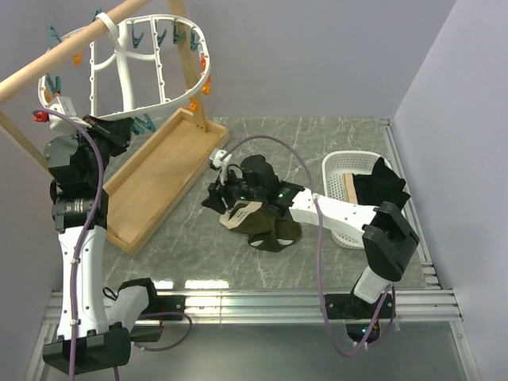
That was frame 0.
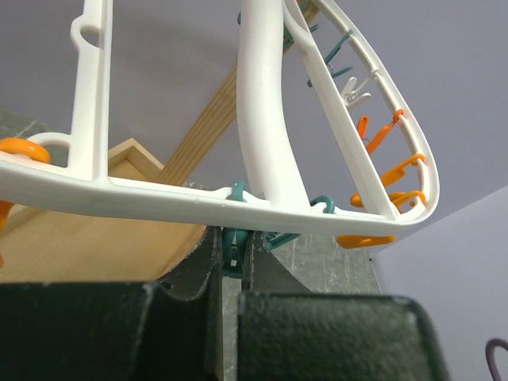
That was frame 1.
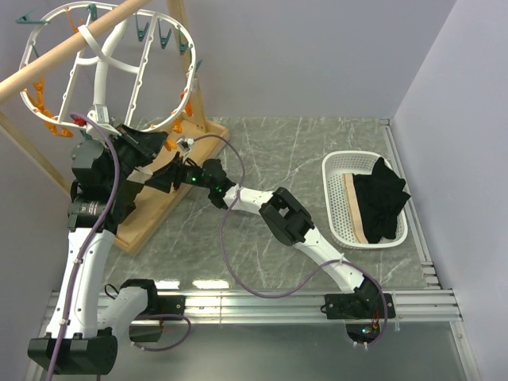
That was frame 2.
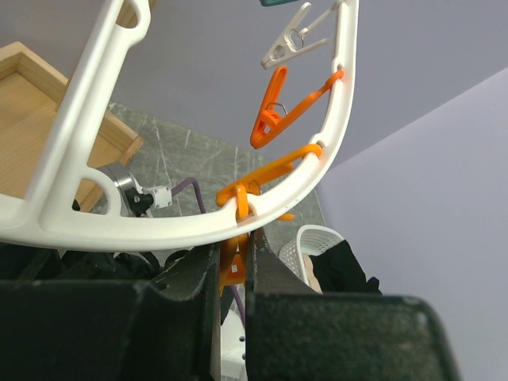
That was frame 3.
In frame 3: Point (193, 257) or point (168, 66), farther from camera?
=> point (168, 66)
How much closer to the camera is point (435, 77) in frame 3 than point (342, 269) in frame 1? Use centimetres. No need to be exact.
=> 16
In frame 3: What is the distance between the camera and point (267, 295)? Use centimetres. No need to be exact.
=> 3
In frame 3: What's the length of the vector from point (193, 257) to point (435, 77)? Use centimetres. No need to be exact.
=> 85
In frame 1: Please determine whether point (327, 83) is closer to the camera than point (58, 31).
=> Yes.
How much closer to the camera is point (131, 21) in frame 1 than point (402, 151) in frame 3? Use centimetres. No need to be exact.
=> 44
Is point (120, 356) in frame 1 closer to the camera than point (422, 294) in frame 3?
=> Yes.
